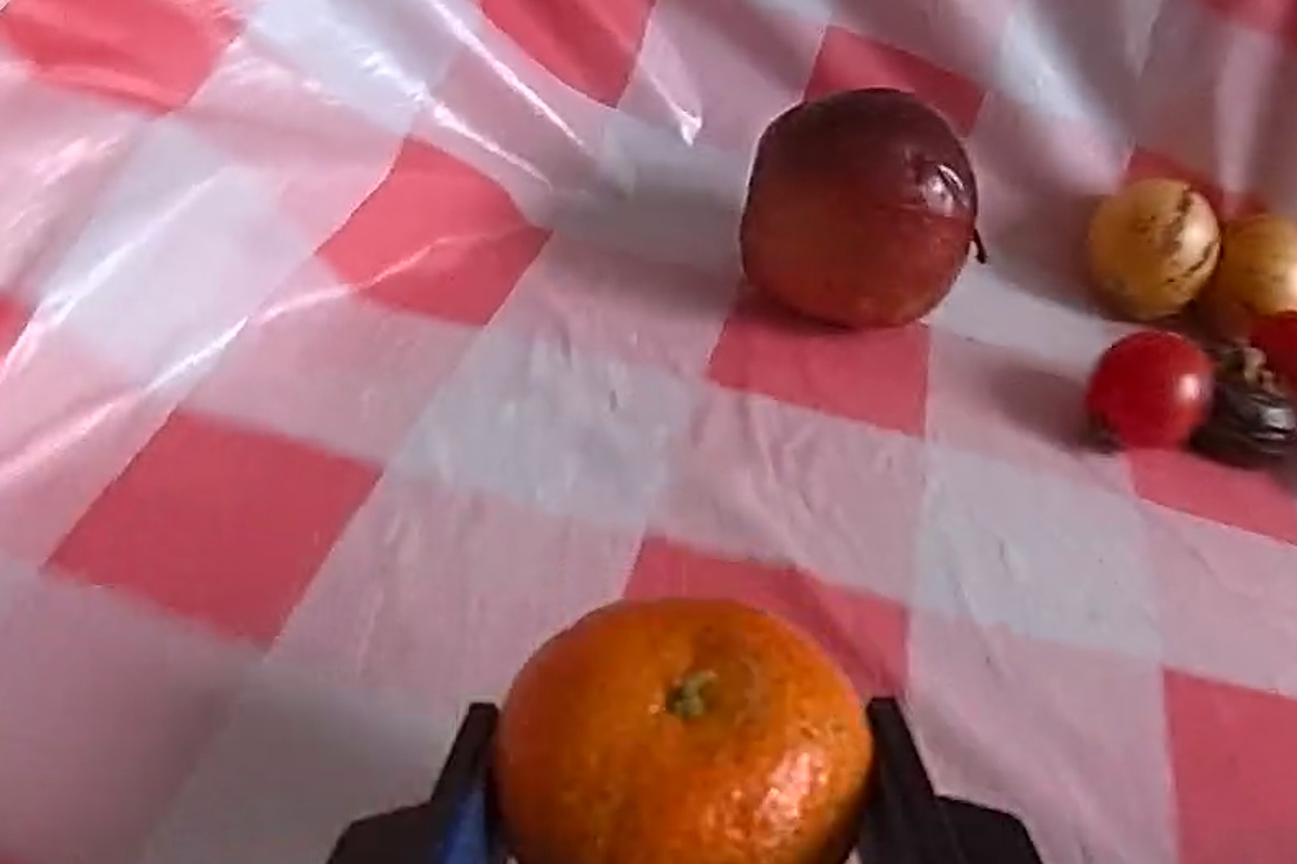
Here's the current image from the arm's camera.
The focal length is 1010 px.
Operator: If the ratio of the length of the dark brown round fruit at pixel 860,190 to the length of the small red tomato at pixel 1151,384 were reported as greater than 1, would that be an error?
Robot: No.
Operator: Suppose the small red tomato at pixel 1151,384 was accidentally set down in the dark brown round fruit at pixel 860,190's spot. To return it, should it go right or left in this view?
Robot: Right.
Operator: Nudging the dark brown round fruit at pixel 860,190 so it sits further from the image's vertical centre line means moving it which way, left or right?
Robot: Right.
